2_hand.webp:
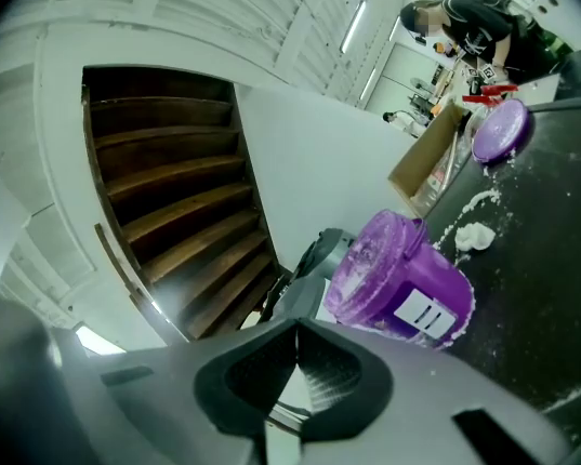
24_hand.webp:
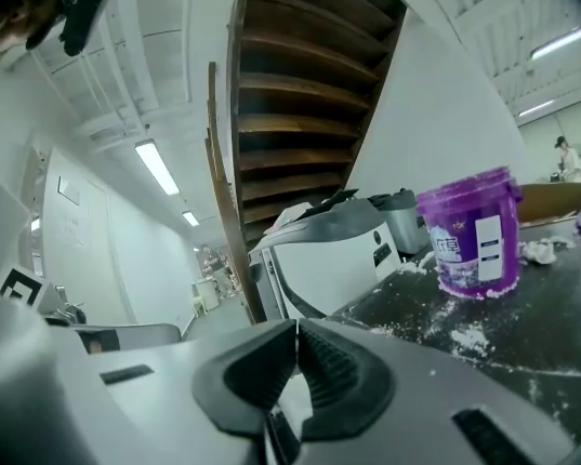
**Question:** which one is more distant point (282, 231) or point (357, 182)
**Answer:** Comparing how far point (282, 231) and point (357, 182) are from the camera, the farther is point (357, 182).

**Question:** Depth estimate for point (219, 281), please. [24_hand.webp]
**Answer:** The scene depth at point (219, 281) is 12.6 feet.

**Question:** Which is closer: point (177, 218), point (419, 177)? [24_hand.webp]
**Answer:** Out of point (177, 218) and point (419, 177), closest to the camera is point (419, 177).

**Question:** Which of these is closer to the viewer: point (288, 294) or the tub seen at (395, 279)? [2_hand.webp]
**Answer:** For point (288, 294) versus the tub seen at (395, 279), closer to the camera is the tub seen at (395, 279).

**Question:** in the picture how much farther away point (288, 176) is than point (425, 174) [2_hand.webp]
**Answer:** Depth-wise, point (288, 176) exceeds point (425, 174) by 2.7 feet.

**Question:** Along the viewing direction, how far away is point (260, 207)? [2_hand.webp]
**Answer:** The estimated depth of point (260, 207) from the camera is 5.6 feet.

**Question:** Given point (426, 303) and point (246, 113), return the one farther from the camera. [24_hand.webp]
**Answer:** Of point (426, 303) and point (246, 113), the one sitting further away is point (246, 113).

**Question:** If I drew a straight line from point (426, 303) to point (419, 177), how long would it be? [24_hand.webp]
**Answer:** Between point (426, 303) and point (419, 177), the distance is 4.6 feet.

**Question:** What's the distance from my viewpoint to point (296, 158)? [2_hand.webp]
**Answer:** From where the picture was taken, point (296, 158) is about 4.6 feet away.

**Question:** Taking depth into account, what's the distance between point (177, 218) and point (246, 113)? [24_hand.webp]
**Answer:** The direct distance between point (177, 218) and point (246, 113) works out to 13.9 feet.

